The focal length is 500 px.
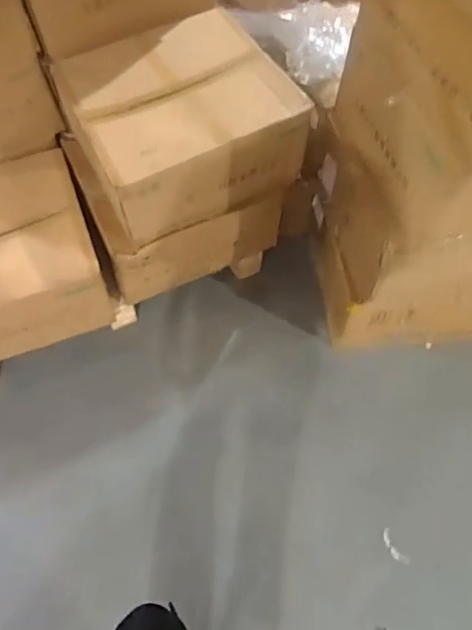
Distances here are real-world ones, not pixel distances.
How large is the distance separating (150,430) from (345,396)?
633 millimetres

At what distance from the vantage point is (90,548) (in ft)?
4.885

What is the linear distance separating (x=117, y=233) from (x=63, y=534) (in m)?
0.921

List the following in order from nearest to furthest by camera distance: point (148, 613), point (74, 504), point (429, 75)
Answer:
point (148, 613), point (429, 75), point (74, 504)

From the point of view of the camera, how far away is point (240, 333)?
65.54 inches

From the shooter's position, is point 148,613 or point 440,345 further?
point 440,345

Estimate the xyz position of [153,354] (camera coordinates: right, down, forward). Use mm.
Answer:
(-280, 126, 1661)

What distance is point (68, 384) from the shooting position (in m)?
1.622

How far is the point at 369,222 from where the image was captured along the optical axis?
1335 millimetres

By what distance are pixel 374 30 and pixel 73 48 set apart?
0.831 meters

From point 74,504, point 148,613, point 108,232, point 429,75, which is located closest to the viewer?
point 148,613

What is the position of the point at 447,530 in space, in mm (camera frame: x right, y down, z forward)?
(609, 620, 1556)

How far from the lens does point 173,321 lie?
5.632ft

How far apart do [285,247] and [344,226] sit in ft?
1.248

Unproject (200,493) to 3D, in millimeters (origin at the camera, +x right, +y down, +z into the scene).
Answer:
(-110, 515, 1487)

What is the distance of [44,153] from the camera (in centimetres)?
153.9

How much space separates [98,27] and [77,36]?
6.7 centimetres

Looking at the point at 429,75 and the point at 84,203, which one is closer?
the point at 429,75

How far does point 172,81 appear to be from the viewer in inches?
55.10

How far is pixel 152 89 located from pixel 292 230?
702 mm

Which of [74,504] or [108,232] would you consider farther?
[74,504]

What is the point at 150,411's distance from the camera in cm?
161.4

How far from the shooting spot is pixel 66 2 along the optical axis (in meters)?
1.257
